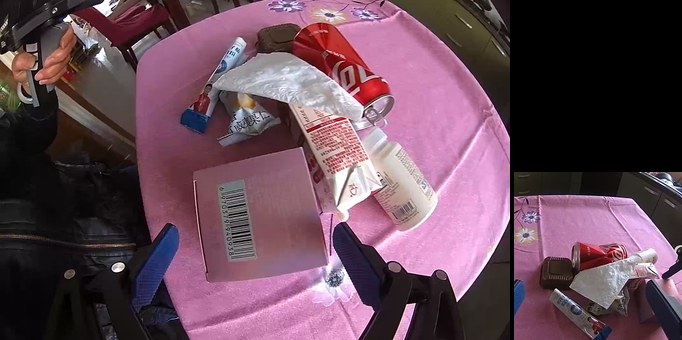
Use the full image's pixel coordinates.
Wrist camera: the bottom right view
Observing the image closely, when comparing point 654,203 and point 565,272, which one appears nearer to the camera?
point 565,272

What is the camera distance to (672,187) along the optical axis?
2.829 ft

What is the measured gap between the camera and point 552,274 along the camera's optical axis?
0.27m

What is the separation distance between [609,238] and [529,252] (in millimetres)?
229

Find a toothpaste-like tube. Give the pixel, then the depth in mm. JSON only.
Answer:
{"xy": [579, 315], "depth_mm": 232}

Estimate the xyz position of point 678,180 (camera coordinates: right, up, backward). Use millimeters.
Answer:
(756, 659, -1073)

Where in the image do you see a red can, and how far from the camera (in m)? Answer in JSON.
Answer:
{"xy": [598, 252], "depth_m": 0.290}

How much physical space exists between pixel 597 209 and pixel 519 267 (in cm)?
35.4

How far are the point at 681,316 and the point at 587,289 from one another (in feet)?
0.66

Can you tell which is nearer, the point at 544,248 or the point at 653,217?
the point at 544,248

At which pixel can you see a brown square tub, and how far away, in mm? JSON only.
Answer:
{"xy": [556, 272], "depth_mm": 275}

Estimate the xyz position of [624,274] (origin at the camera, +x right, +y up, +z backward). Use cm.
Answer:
(5.0, -3.6, -27.4)

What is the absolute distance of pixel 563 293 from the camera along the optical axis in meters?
0.28

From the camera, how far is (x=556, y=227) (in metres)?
0.41

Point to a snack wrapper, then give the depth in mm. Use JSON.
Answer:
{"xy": [609, 308], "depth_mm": 256}

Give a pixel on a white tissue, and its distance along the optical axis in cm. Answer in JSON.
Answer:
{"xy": [605, 280], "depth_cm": 26.3}

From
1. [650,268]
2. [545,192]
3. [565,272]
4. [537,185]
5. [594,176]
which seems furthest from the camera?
[545,192]

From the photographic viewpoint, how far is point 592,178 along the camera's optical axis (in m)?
1.41

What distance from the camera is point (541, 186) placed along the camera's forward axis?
160.3cm

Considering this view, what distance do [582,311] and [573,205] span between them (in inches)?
15.25

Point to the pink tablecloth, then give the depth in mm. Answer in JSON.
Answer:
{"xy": [576, 218], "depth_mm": 463}

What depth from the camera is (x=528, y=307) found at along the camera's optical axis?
0.24 meters

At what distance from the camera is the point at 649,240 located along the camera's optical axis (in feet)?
1.57
